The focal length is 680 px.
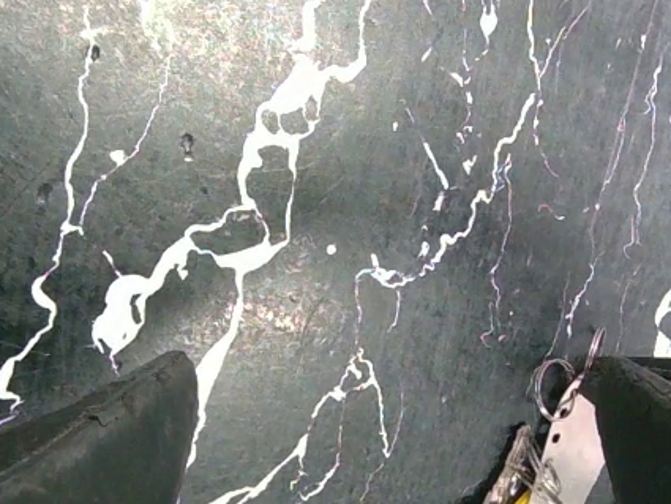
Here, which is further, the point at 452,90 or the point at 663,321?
the point at 663,321

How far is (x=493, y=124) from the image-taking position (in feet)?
0.692

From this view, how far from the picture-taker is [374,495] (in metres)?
0.223

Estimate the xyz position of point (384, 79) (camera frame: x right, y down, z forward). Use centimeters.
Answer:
(1.4, -4.7, 19.1)

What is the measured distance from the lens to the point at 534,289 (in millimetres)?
234

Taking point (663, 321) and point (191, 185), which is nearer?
point (191, 185)

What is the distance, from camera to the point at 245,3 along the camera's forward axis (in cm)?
17.0

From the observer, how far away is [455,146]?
20.6 cm

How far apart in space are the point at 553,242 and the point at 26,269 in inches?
6.41

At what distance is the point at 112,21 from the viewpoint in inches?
6.23

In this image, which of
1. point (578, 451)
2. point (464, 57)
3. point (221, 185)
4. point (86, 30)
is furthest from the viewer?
point (578, 451)

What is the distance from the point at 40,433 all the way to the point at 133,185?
0.263ft

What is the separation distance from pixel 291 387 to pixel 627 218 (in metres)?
0.141

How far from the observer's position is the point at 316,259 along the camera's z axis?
0.636 feet

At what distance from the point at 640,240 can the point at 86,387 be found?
20.0cm

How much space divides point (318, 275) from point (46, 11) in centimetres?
9.1

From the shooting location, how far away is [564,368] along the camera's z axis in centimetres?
25.1

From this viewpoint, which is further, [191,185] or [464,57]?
[464,57]

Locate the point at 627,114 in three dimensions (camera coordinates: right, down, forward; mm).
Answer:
(104, -49, 236)

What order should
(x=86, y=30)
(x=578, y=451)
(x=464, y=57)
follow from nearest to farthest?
(x=86, y=30) → (x=464, y=57) → (x=578, y=451)

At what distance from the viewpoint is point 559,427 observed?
25.5 cm

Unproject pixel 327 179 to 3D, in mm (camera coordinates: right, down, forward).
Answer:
(-2, -20, 190)
